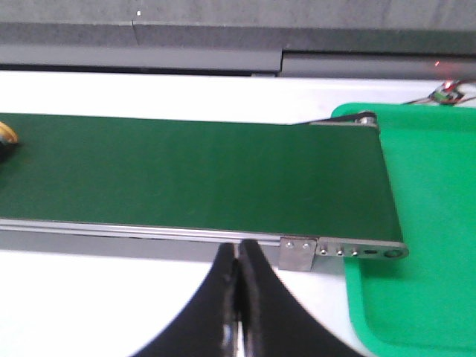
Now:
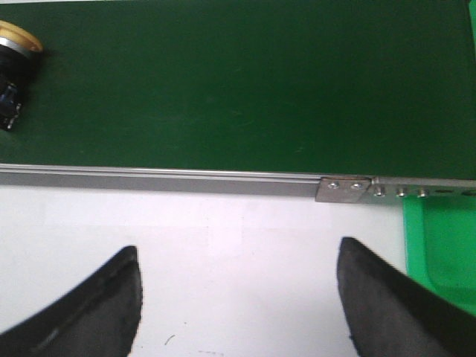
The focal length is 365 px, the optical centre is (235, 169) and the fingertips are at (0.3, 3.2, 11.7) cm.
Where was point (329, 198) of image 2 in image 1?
[288, 264]
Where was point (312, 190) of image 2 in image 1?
[274, 256]
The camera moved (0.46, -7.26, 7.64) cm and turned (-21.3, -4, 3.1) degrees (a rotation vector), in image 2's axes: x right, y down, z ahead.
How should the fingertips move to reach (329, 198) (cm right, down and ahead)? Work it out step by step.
Match in image 1: (288, 264)
Lens distortion: small
Without the rotation = (288, 264) rotated by (21.3, 4, -3.1) degrees = (314, 123)
Disparity in y = 123 - 198 = -75 px
Pixels from centre = 123 - 169 = -46 px
Depth = (focal length × move down - pixels from centre × move ahead) / disparity = (365 × (-7.26) - (-46) × 7.64) / (-75) = (-2649.9 - (-351.44)) / (-75) = -2298.46 / (-75) = 30.6 cm
Right of the camera = (x - centre x) × depth / focal length = (329 - 235) × 30.6 / 365 = 7.9 cm
Down from the camera = (y - centre y) × depth / focal length = (198 - 169) × 30.6 / 365 = 2.4 cm
From the fingertips = (right, down, depth) - fingertips = (7.9, 2.4, 30.6) - (0.3, 3.2, 11.7) = (7.6, -0.8, 18.9) cm
Would closing now pinch that exact spot? no
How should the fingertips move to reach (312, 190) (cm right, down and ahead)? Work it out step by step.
Match in image 1: (274, 256)
Lens distortion: small
Without the rotation = (274, 256) rotated by (21.3, 4, -3.1) degrees = (300, 116)
Disparity in y = 116 - 190 = -74 px
Pixels from centre = 116 - 169 = -53 px
Depth = (focal length × move down - pixels from centre × move ahead) / disparity = (365 × (-7.26) - (-53) × 7.64) / (-74) = (-2649.9 - (-404.92)) / (-74) = -2244.98 / (-74) = 30.3 cm
Right of the camera = (x - centre x) × depth / focal length = (312 - 235) × 30.3 / 365 = 6.4 cm
Down from the camera = (y - centre y) × depth / focal length = (190 - 169) × 30.3 / 365 = 1.7 cm
From the fingertips = (right, down, depth) - fingertips = (6.4, 1.7, 30.3) - (0.3, 3.2, 11.7) = (6.1, -1.5, 18.6) cm
Would closing now pinch that exact spot? no
